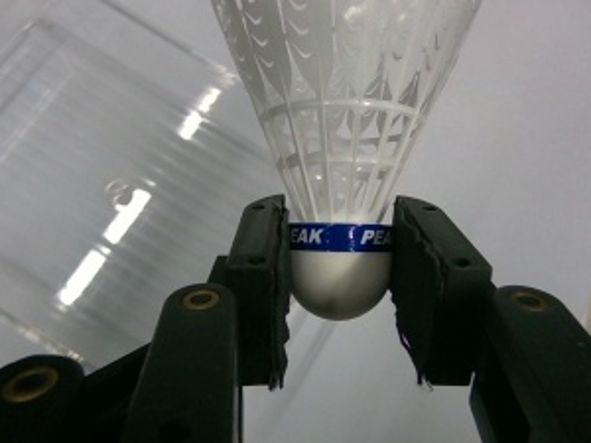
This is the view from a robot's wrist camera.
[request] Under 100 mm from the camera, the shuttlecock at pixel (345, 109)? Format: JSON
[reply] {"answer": true}
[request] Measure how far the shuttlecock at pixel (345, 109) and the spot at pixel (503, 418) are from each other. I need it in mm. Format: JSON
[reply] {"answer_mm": 60}
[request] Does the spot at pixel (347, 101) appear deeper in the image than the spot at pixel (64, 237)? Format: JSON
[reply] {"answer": false}
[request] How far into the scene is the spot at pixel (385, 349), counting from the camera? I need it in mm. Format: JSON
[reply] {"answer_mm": 277}
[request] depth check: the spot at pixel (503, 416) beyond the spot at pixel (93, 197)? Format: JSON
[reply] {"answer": false}
